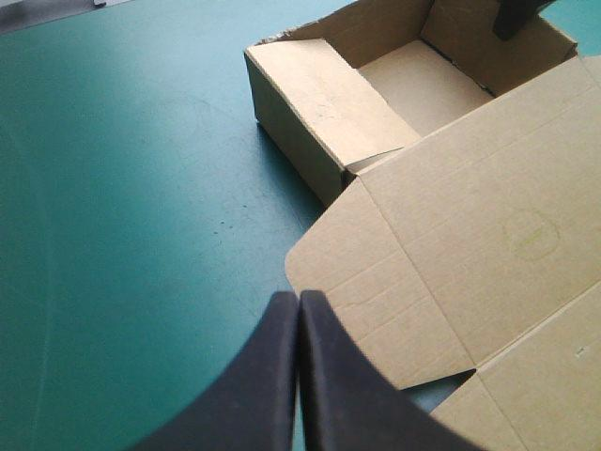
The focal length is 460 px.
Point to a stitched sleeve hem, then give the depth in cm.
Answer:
The camera can't see the stitched sleeve hem from here.
Could you figure out which of the box at x=452, y=217 and the spot at pixel x=27, y=303 is farther away?
Answer:
The spot at pixel x=27, y=303 sits farther back.
